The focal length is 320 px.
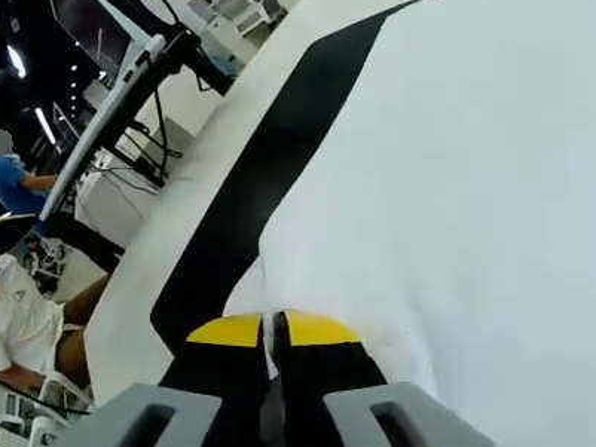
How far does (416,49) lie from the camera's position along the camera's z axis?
0.551 feet

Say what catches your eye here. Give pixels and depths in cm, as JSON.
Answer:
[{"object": "page", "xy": [494, 156], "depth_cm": 9.9}]

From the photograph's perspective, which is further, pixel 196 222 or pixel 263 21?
pixel 263 21

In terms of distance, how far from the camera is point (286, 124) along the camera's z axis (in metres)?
0.24

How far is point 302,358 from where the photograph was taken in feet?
0.27

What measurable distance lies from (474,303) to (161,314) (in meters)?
0.20

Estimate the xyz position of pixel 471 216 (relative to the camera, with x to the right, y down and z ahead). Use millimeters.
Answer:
(60, -1, 96)

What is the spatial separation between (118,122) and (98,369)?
303 mm

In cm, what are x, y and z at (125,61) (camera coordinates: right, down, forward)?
(-25.4, -23.4, 36.8)

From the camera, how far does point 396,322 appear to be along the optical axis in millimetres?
99

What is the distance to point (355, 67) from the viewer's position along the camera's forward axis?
0.21 meters

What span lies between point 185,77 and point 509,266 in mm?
1950

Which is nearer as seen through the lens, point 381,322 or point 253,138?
point 381,322

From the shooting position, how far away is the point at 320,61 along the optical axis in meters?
0.27

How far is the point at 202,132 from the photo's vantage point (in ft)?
1.33

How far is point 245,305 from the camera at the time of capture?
156mm

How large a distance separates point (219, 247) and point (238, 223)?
0.02 m

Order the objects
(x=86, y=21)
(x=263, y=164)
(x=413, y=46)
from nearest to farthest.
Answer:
1. (x=413, y=46)
2. (x=263, y=164)
3. (x=86, y=21)
